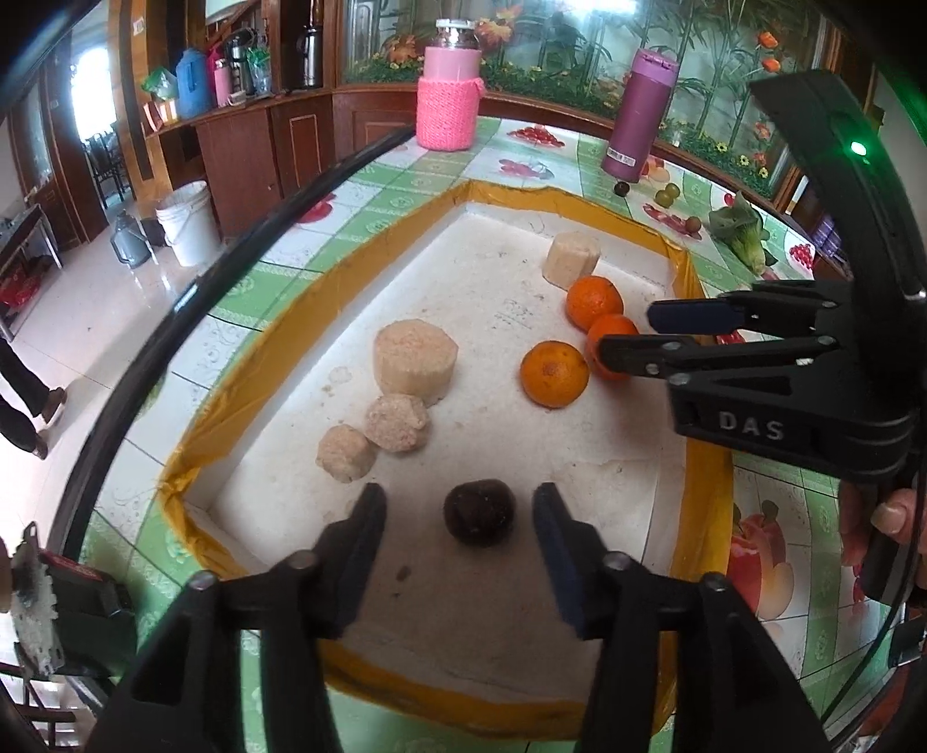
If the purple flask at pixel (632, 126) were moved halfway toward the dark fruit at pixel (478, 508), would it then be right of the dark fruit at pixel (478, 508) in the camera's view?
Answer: yes
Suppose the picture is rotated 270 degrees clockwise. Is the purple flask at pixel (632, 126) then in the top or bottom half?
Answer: top
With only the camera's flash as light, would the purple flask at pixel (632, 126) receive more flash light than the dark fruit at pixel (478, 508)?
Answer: no
